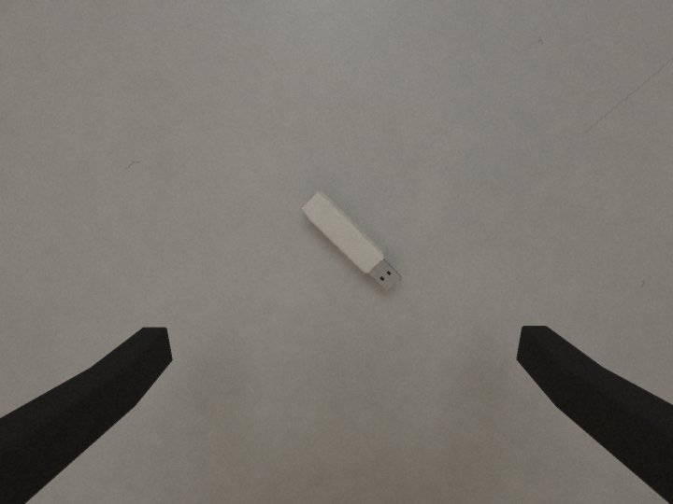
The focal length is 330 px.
The plug seen at [350, 239]: less than 0.08 meters from camera?
a. Yes
b. No
b
Looking at this photo, what's the depth of the surface at [659, 304]?
a. 0.236 meters
b. 0.088 meters
c. 0.054 meters
d. 0.144 meters
d
Can you tell how far the surface at [239, 184] is from the camera?
a. 0.062 meters
b. 0.029 meters
c. 0.133 meters
d. 0.013 meters
c
What's the z-distance of the surface at [660, 284] from the camera?
a. 0.142 meters
b. 0.100 meters
c. 0.050 meters
d. 0.071 meters
a
